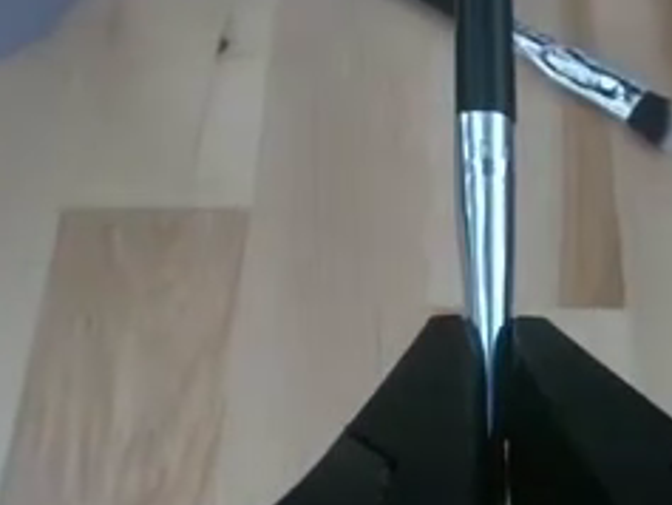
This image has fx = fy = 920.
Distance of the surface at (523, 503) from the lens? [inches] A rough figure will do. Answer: 4 in.
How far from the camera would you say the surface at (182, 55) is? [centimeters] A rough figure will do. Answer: 25 cm.
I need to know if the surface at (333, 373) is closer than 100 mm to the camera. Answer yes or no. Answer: No.
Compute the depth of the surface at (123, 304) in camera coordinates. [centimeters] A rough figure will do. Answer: 22 cm.
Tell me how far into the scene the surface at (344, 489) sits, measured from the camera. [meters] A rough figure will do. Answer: 0.07 m.
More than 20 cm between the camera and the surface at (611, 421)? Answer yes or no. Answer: No.
